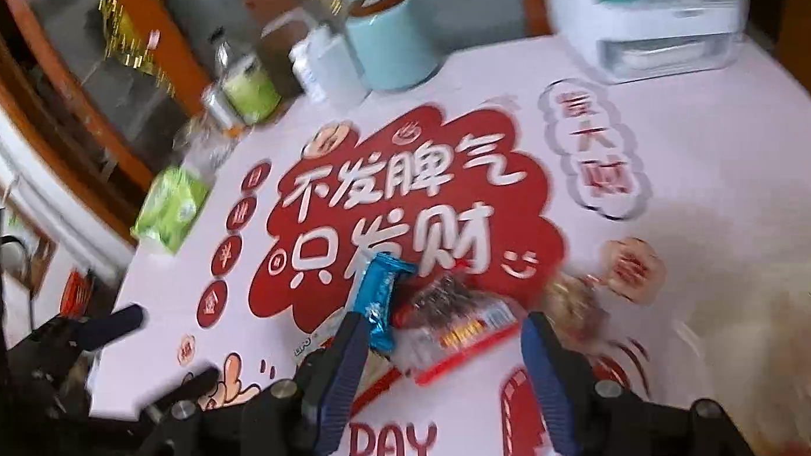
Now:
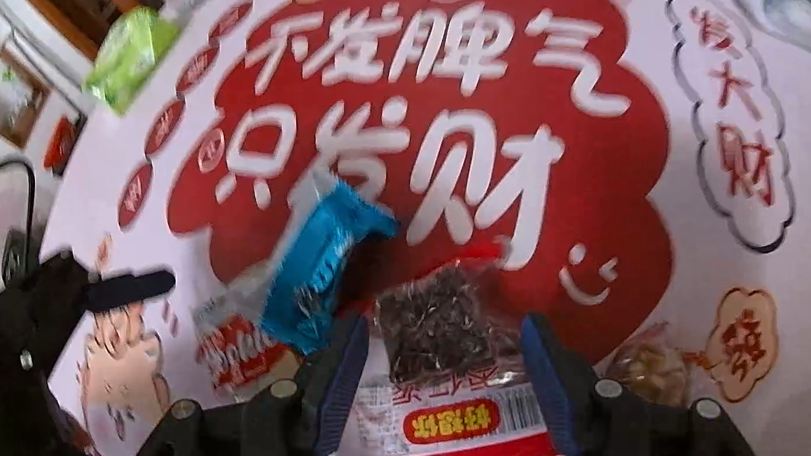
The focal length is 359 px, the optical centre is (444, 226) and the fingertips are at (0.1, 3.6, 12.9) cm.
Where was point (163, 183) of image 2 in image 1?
[240, 289]
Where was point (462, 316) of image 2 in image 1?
[457, 292]
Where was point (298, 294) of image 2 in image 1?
[368, 312]
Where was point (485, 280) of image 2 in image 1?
[465, 278]
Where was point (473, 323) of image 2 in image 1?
[463, 292]
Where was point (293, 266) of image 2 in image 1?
[361, 302]
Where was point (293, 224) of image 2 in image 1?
[355, 283]
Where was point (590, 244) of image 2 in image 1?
[516, 249]
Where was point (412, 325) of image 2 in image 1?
[433, 304]
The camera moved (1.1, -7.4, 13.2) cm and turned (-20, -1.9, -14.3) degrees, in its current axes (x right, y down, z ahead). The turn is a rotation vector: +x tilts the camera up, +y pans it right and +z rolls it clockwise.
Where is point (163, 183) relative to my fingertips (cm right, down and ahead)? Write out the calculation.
In image 1: (240, 289)
Lens distortion: too large to triangulate
Estimated depth ≈ 21.7 cm
Right of the camera ≈ -22.1 cm
Down from the camera ≈ -3.4 cm
From the fingertips = (right, down, depth) - fingertips = (-22.1, -3.4, 21.7) - (0.1, 3.6, 12.9) = (-22.2, -7.0, 8.8) cm
Between the fingers? no
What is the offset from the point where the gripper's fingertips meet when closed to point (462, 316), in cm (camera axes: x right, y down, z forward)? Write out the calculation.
In image 1: (457, 292)
Lens distortion: small
Without the rotation = (457, 292) rotated by (20, 1.9, 14.3) degrees = (468, 169)
Parallax in y = 169 - 316 = -147 px
Pixels from centre = 169 - 226 = -57 px
Depth = (focal length × move down - pixels from centre × move ahead) / parallax = (359 × (-7.4) - (-57) × 13.2) / (-147) = (-2656.6 - (-752.4)) / (-147) = -1904.2 / (-147) = 13.0 cm
Right of the camera = (x - centre x) × depth / focal length = (462 - 444) × 13.0 / 359 = 0.7 cm
Down from the camera = (y - centre y) × depth / focal length = (316 - 226) × 13.0 / 359 = 3.3 cm
From the fingertips = (right, down, depth) - fingertips = (0.7, 3.3, 13.0) - (0.1, 3.6, 12.9) = (0.6, -0.3, 0.1) cm
Between the fingers? yes
